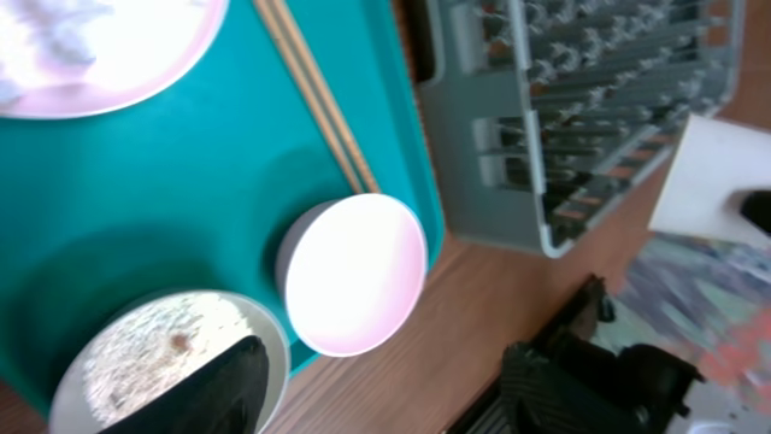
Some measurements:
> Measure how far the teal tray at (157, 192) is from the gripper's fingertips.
Approximately 20.5 centimetres.
